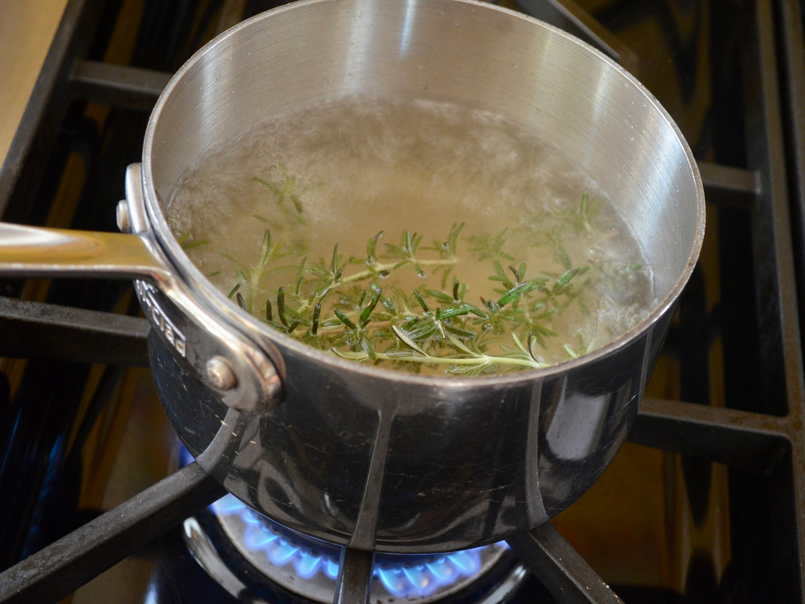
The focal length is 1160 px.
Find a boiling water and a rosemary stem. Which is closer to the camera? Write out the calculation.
Boiling water: pixel (430, 203), depth ≈ 36.9 cm
Rosemary stem: pixel (465, 360), depth ≈ 30.1 cm
Depths: 30.1 < 36.9
Answer: rosemary stem
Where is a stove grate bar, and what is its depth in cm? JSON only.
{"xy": [712, 434], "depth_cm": 34.9}
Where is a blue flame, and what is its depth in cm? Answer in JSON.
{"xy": [384, 569], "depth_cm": 35.0}
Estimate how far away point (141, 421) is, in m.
0.366
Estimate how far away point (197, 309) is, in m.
0.258
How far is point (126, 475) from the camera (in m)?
0.354
